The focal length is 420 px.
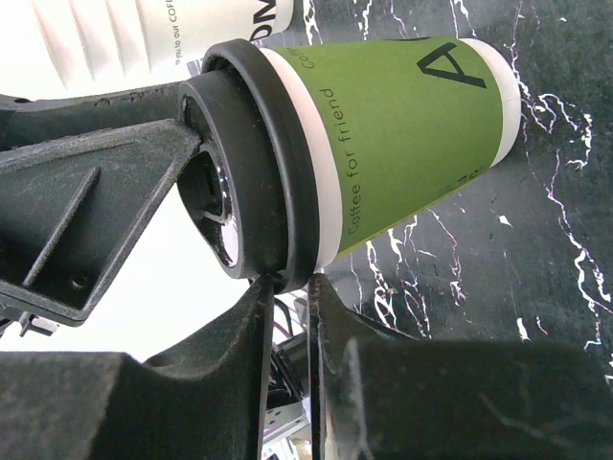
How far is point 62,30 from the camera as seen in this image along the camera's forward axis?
225mm

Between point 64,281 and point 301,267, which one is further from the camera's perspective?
point 64,281

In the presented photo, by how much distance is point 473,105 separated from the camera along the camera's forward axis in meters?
0.153

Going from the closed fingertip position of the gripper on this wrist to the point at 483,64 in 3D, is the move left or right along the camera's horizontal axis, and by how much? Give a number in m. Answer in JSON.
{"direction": "right", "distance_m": 0.075}

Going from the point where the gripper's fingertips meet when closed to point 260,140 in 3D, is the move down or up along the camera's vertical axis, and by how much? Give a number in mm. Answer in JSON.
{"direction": "up", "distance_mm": 45}

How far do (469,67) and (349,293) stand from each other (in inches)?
10.07

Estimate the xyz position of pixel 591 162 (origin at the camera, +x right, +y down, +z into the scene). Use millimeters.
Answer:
(104, -25, 149)

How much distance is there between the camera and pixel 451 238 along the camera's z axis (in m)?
0.231

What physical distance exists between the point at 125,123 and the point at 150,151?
4.7cm

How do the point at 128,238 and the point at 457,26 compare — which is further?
the point at 457,26

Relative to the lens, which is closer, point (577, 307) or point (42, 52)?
point (577, 307)

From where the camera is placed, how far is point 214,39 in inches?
10.92

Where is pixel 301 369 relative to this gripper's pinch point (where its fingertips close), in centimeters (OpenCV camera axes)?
(0.1, 11.8, 25.7)

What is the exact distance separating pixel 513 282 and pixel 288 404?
0.256 meters

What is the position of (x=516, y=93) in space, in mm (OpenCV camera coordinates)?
(84, -55, 165)

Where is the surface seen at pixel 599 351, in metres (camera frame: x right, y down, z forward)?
(0.125, 0.052, 0.173)

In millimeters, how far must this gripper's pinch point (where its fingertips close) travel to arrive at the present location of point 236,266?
22

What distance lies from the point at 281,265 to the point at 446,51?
0.340ft

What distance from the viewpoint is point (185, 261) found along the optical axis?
2.201ft

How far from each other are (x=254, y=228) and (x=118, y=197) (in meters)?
0.059

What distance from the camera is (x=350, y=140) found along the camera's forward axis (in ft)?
0.412

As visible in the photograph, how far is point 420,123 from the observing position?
14.0 cm

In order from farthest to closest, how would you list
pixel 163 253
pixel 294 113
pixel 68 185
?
pixel 163 253 > pixel 68 185 > pixel 294 113

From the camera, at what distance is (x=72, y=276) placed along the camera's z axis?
15.6cm

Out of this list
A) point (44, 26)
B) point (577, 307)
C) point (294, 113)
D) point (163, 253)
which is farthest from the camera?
point (163, 253)

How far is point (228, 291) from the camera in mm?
709

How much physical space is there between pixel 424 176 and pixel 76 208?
0.123 metres
